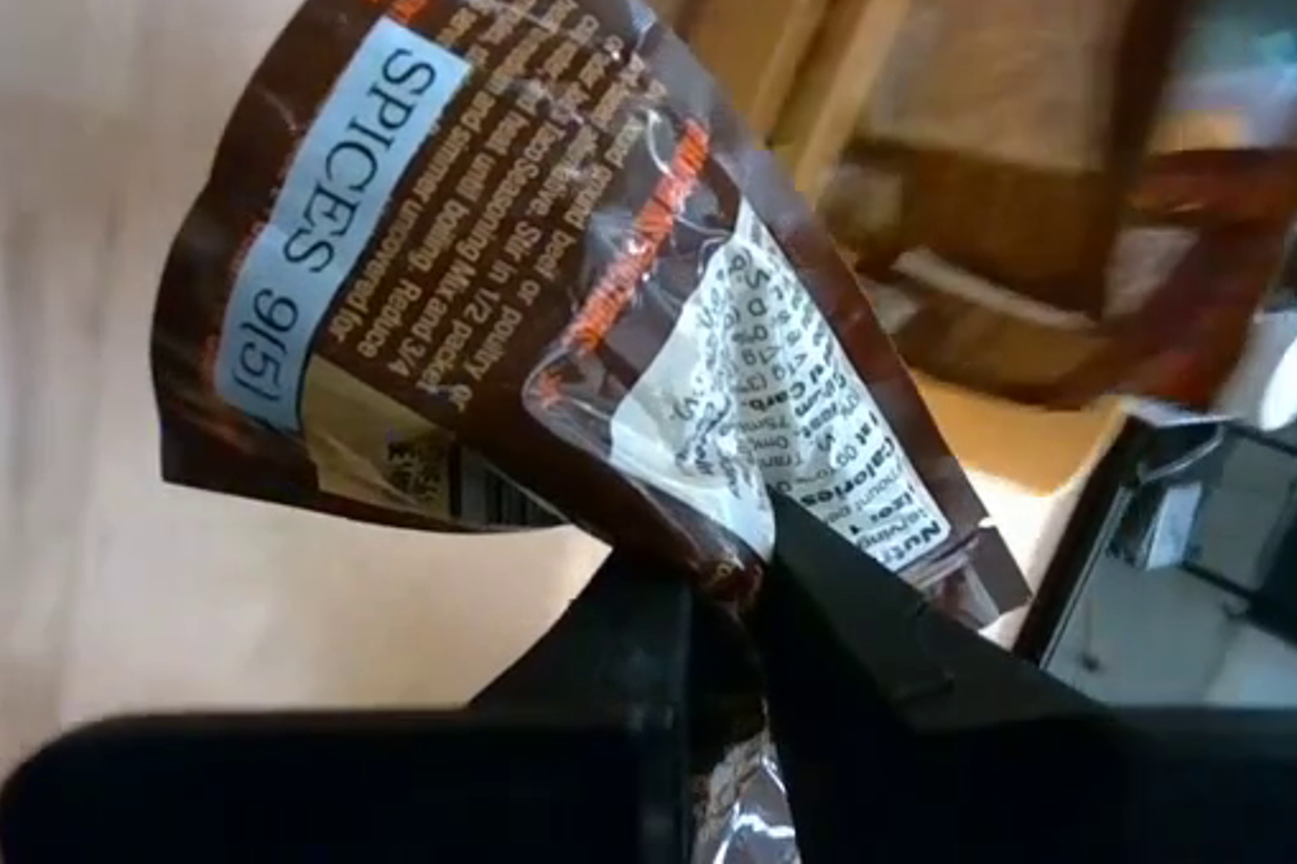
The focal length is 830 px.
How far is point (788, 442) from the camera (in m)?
0.099
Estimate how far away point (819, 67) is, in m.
0.177
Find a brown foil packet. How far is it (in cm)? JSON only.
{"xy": [505, 266], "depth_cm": 7.6}
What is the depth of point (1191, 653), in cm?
406.6
